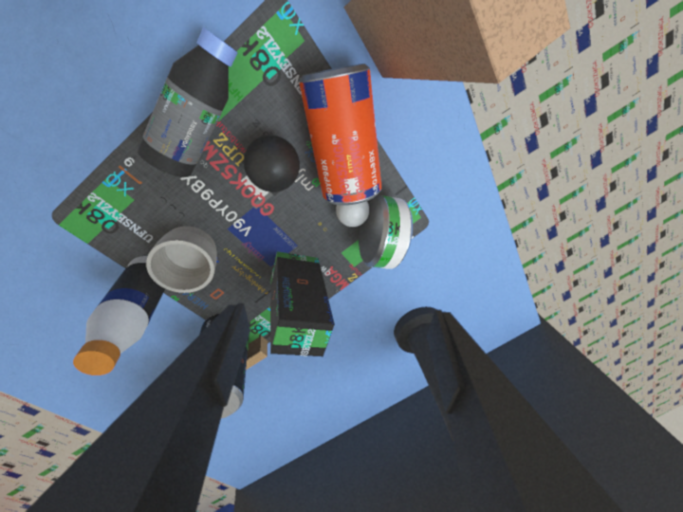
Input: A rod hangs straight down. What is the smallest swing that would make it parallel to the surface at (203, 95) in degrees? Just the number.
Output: 70
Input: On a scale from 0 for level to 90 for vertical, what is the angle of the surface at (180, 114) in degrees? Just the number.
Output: 3
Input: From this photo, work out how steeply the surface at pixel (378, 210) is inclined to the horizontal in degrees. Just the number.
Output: 90
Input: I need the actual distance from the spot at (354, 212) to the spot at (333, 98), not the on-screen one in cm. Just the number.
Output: 12.5
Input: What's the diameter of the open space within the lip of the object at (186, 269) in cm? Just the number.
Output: 6.0
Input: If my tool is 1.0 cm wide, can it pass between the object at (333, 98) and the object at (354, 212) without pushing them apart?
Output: no
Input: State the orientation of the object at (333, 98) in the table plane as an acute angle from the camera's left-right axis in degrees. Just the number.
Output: 80
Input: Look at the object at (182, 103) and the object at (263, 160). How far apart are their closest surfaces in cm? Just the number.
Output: 3.4
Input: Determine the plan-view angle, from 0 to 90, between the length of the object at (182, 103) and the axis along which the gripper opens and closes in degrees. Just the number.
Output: 56
